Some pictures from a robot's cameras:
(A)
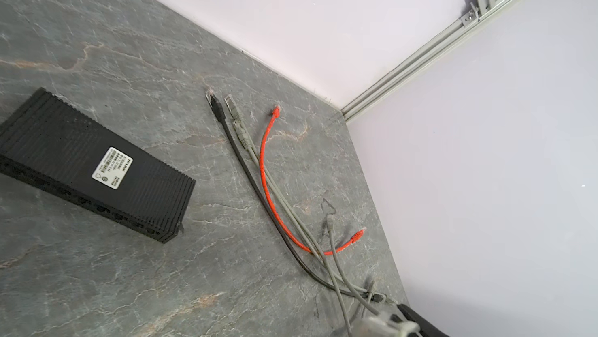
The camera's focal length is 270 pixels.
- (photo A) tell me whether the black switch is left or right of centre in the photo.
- left
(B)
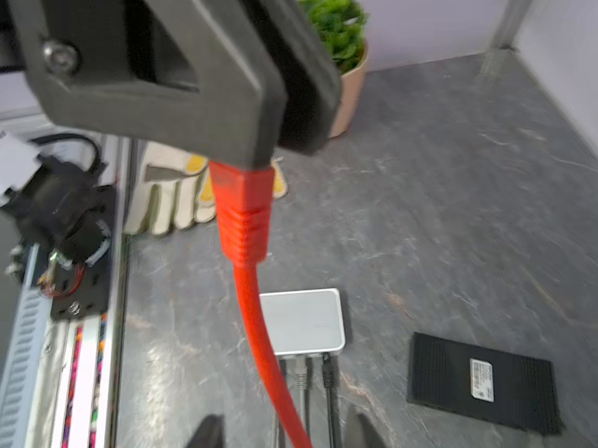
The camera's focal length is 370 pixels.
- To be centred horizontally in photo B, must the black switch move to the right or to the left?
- left
